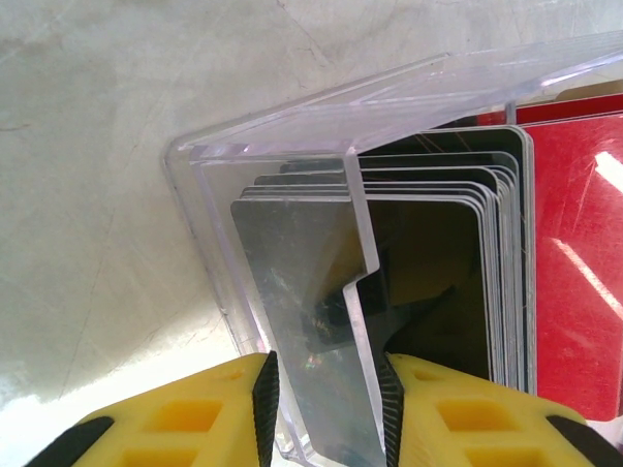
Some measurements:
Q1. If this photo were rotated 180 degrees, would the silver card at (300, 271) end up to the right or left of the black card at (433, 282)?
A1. Right

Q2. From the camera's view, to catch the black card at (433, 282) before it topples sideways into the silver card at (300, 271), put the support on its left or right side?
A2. Left

